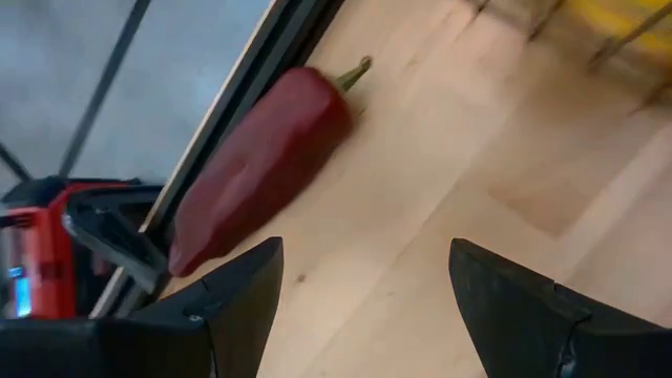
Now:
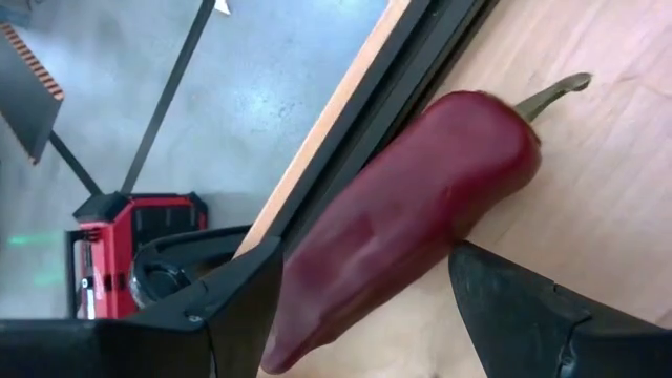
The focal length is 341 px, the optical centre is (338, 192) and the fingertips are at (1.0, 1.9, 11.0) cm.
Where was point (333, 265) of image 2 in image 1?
[219, 188]
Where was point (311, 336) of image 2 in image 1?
[205, 248]
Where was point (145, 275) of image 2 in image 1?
[78, 213]
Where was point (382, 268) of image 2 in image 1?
[250, 189]
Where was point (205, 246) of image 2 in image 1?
[129, 196]
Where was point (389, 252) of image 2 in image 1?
[255, 179]
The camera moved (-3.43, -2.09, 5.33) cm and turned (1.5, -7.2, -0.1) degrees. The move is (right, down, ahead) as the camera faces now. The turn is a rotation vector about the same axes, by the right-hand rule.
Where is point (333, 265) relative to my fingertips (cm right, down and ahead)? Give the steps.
Match in image 1: (219, 188)
Lens distortion: small
Corrected for the turn = (219, 188) rotated by (-1.5, 7.2, 0.1) degrees = (265, 197)
Shift in x = 265 − 333 = -68 px
Pixels from centre = 265 − 338 = -73 px
Depth = (focal length × move right − pixels from centre × move ahead) ÷ shift = (341 × (-3.43) − (-73) × 5.33) ÷ (-68) = (-1169.63 − (-389.09)) ÷ (-68) = -780.54 ÷ (-68) = 11.5 cm
Right of the camera = (x − centre x) × depth ÷ focal length = (333 − 338) × 11.5 ÷ 341 = -0.2 cm
Down from the camera = (y − centre y) × depth ÷ focal length = (265 − 192) × 11.5 ÷ 341 = 2.5 cm
Offset = (right, down, depth) − fingertips = (-0.2, 2.5, 11.5) − (1.0, 1.9, 11.0) = (-1.2, 0.6, 0.5) cm
Is that point where the fingertips would close? yes
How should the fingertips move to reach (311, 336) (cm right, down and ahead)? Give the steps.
Match in image 1: (205, 248)
Lens distortion: small
Corrected for the turn = (205, 248) rotated by (-1.5, 7.2, 0.1) degrees = (252, 255)
Shift in y = 255 − 336 = -81 px
Pixels from centre = 255 − 192 = 63 px
Depth = (focal length × move down − pixels from centre × move ahead) ÷ shift = (341 × (-2.09) − 63 × 5.33) ÷ (-81) = (-712.69 − 335.79) ÷ (-81) = -1048.48 ÷ (-81) = 12.9 cm
Right of the camera = (x − centre x) × depth ÷ focal length = (311 − 338) × 12.9 ÷ 341 = -1.0 cm
Down from the camera = (y − centre y) × depth ÷ focal length = (336 − 192) × 12.9 ÷ 341 = 5.4 cm
Offset = (right, down, depth) − fingertips = (-1.0, 5.4, 12.9) − (1.0, 1.9, 11.0) = (-2.0, 3.5, 1.9) cm
Is that point where the fingertips would close? no
